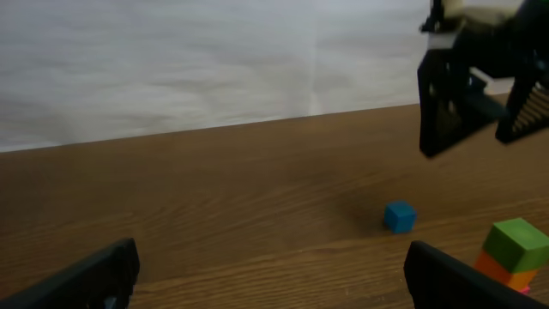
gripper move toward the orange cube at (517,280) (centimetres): right by 18.9, down by 10.9 and forward by 9.1
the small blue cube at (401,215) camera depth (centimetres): 33.1
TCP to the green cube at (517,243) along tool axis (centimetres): 9.4
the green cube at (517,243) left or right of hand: right
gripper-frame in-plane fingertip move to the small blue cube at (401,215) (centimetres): right by 14.6 and down by 13.8
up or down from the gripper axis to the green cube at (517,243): down
